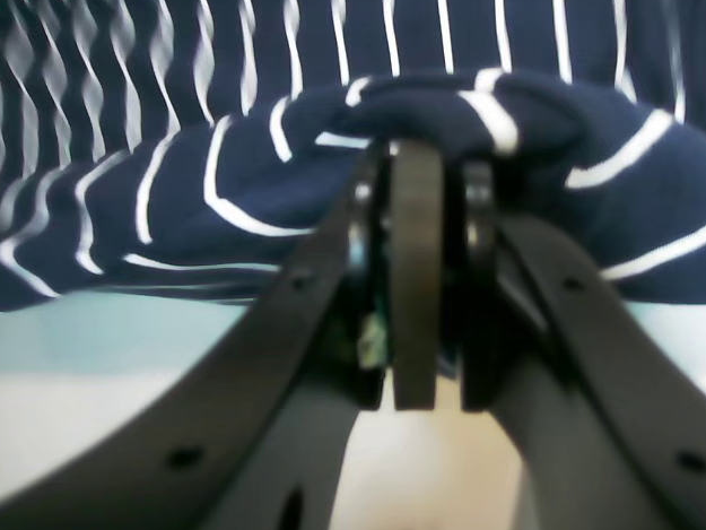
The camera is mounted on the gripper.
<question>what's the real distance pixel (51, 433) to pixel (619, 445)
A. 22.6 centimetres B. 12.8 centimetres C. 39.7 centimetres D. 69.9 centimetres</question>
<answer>C</answer>
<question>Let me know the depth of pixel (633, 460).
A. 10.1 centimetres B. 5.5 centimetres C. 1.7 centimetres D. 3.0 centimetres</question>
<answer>B</answer>
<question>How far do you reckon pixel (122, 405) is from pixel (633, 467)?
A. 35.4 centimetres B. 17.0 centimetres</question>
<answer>A</answer>
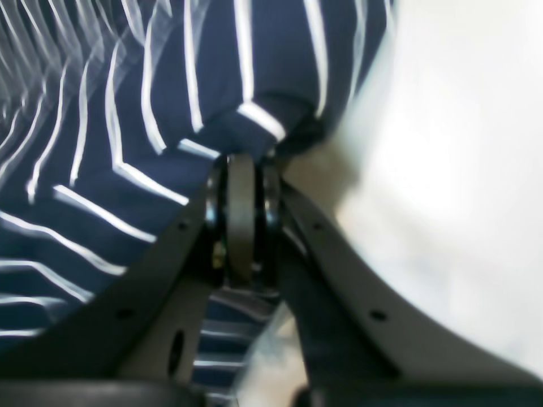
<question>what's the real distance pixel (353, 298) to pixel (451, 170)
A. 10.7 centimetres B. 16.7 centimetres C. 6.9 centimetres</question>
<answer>B</answer>
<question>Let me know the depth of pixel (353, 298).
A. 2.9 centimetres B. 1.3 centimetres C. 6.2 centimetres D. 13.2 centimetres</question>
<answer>C</answer>
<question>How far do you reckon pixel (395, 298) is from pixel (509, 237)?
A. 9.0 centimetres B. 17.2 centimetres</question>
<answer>B</answer>
